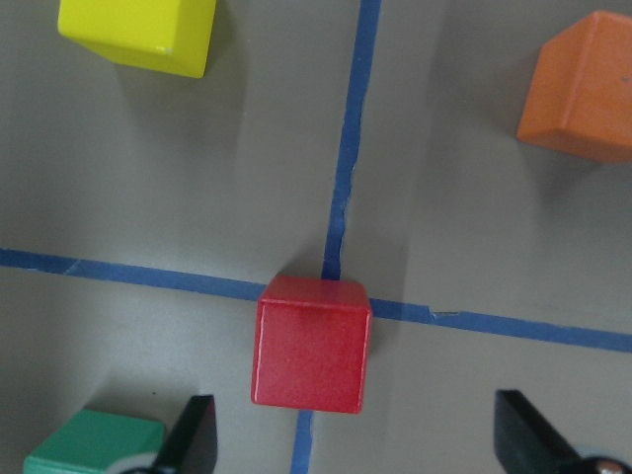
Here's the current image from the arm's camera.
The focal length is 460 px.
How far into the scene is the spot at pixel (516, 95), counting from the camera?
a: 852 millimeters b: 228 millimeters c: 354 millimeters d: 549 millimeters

b

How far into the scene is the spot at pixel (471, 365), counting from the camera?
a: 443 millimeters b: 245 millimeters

b

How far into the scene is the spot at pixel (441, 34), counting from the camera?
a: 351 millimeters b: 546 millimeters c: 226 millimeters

c

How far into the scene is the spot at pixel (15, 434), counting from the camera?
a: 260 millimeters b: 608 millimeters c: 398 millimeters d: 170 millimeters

a

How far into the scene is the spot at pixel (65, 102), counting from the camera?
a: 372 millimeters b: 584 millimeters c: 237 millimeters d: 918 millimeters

c

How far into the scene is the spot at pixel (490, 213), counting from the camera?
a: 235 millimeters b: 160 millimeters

a

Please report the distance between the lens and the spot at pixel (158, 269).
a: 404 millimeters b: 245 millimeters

b

